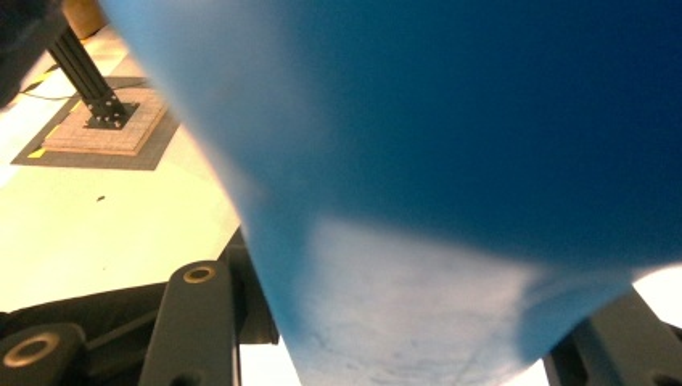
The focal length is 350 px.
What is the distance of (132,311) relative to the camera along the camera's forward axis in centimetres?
41.2

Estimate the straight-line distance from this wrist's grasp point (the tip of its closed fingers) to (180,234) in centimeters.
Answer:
116.4

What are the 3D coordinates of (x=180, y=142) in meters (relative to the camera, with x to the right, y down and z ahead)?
(-0.654, -0.213, 1.435)

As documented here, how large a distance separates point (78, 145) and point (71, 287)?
69.5 centimetres

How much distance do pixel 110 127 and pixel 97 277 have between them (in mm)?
754

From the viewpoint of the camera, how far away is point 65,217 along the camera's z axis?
3.973ft

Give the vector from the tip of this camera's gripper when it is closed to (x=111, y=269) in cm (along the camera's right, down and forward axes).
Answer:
(-70.6, 22.3, 94.8)

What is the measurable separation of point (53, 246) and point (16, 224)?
0.209 m

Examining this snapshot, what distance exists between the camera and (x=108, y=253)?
1.103 m

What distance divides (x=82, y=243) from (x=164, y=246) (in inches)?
11.28

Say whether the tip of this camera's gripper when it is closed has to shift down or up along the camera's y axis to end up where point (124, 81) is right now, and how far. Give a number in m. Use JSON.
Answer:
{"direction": "up", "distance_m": 0.576}

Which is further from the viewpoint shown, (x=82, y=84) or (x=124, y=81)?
(x=124, y=81)

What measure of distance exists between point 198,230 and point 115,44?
1570 mm

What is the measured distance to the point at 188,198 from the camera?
48.91 inches

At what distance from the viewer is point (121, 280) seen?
103.1 centimetres

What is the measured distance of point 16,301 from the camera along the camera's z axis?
3.318 ft

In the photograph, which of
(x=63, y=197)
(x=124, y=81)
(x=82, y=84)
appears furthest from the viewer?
(x=124, y=81)

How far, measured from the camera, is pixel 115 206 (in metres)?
1.231

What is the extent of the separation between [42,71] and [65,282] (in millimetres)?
1490

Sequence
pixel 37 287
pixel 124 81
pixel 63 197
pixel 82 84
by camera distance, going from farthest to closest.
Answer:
pixel 124 81 > pixel 82 84 > pixel 63 197 > pixel 37 287

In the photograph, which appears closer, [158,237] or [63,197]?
[158,237]

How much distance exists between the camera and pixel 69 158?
4.608 feet

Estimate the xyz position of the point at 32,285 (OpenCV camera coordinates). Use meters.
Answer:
(-0.923, 0.276, 1.043)

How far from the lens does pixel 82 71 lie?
1364mm

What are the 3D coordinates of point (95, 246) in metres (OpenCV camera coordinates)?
(-0.791, 0.172, 1.122)

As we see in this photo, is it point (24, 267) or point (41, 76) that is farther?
point (41, 76)
